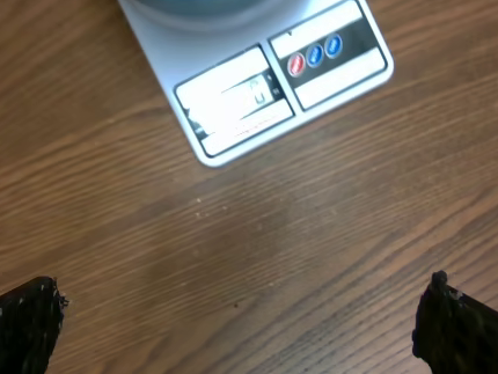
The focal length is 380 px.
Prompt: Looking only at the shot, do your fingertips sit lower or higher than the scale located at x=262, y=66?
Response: lower

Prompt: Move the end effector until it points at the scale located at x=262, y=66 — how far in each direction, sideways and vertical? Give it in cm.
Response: right: 1.3 and up: 2.0

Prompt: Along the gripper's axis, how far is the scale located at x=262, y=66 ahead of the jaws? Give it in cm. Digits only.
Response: 19.2

